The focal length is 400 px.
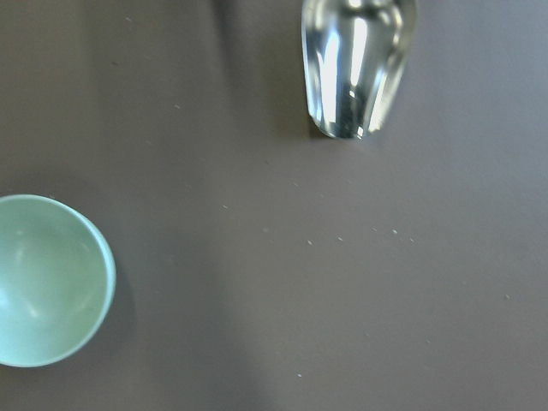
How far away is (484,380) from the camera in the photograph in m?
0.370

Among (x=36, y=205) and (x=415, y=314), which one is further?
(x=415, y=314)

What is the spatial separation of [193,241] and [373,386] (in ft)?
0.704

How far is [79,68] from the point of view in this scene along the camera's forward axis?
369 mm

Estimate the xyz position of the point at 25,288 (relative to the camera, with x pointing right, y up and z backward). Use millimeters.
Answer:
(-228, -77, -361)

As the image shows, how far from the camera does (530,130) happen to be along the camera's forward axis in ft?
1.233

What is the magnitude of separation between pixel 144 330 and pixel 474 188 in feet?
1.102

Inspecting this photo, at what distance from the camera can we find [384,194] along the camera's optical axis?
0.372m

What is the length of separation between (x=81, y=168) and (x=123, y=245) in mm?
82

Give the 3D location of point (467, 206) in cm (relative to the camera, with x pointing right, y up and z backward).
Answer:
(18.2, -0.2, -37.3)

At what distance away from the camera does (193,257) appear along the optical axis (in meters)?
0.368

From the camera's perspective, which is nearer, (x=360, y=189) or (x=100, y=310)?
(x=100, y=310)

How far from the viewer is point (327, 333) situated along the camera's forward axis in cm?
36.8

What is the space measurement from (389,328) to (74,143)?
0.340 meters

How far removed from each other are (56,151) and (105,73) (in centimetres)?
8.6

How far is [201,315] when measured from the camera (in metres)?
0.366

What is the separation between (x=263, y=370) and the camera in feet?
1.201

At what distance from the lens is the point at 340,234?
37.1 cm

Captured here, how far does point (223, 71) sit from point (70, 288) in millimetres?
246

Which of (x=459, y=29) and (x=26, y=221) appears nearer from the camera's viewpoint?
(x=26, y=221)

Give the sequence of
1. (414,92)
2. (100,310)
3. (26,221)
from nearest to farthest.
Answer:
(100,310), (26,221), (414,92)

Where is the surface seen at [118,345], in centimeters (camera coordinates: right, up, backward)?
(-14.5, -13.1, -36.6)

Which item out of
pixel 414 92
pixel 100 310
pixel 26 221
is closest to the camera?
pixel 100 310
